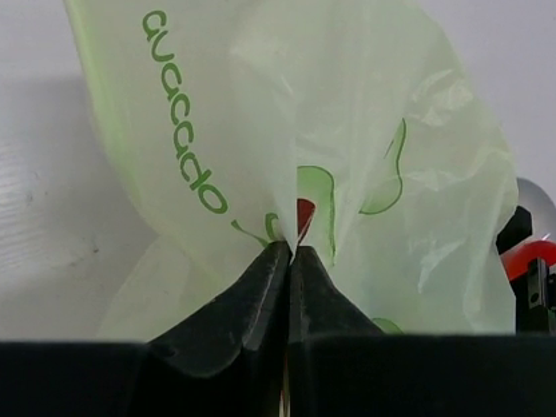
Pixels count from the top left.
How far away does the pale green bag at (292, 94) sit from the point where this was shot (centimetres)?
16.0 cm
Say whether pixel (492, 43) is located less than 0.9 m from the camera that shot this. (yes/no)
yes
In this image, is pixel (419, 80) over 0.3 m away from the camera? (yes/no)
no
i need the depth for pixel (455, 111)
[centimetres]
20.4 cm
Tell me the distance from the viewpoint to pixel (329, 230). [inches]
6.4 in
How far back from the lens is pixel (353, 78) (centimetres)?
17.6 cm
